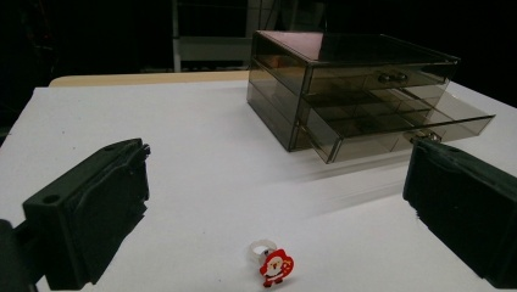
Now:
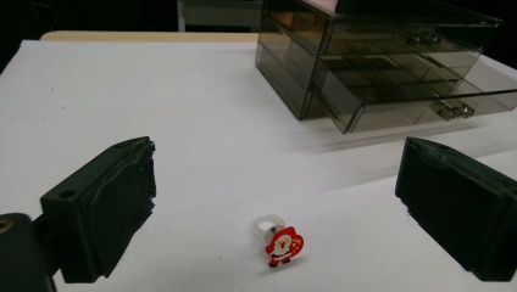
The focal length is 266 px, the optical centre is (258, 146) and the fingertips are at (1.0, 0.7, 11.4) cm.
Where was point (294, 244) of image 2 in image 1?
[285, 265]
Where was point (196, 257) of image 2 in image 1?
[198, 281]
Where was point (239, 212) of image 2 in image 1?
[235, 238]
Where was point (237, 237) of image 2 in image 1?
[234, 262]
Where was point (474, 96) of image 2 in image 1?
[445, 124]
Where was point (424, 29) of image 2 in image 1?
[393, 68]
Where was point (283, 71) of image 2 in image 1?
[272, 107]
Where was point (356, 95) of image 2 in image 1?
[335, 129]
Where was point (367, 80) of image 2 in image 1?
[348, 113]
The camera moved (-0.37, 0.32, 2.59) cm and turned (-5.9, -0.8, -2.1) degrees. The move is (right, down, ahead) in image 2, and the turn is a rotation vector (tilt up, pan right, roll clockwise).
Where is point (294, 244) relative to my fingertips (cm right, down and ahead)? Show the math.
In image 1: (285, 265)
Lens distortion: small
Corrected for the turn = (285, 265) rotated by (5.9, 0.8, 2.1) degrees = (284, 235)
Parallax in x = 284 - 294 = -10 px
Pixels from centre = 284 - 258 = 26 px
Depth = (focal length * move right - pixels from centre * move ahead) / parallax = (266 * (-0.37) - 26 * 2.59) / (-10) = (-98.42 - 67.34) / (-10) = -165.76 / (-10) = 16.6 cm
Right of the camera = (x - centre x) * depth / focal length = (294 - 258) * 16.6 / 266 = 2.2 cm
Down from the camera = (y - centre y) * depth / focal length = (244 - 146) * 16.6 / 266 = 6.1 cm
From the fingertips = (right, down, depth) - fingertips = (2.2, 6.1, 16.6) - (1.0, 0.7, 11.4) = (1.2, 5.4, 5.2) cm
Between the fingers? no
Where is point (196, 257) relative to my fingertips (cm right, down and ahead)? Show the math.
In image 1: (198, 281)
Lens distortion: small
Corrected for the turn = (198, 281) rotated by (5.9, 0.8, 2.1) degrees = (200, 246)
Parallax in y = 246 - 257 = -11 px
Pixels from centre = 246 - 146 = 100 px
Depth = (focal length * move down - pixels from centre * move ahead) / parallax = (266 * 0.32 - 100 * 2.59) / (-11) = (85.12 - 259) / (-11) = -173.88 / (-11) = 15.8 cm
Right of the camera = (x - centre x) * depth / focal length = (196 - 258) * 15.8 / 266 = -3.7 cm
Down from the camera = (y - centre y) * depth / focal length = (257 - 146) * 15.8 / 266 = 6.6 cm
From the fingertips = (right, down, depth) - fingertips = (-3.7, 6.6, 15.8) - (1.0, 0.7, 11.4) = (-4.7, 5.9, 4.4) cm
Between the fingers? no
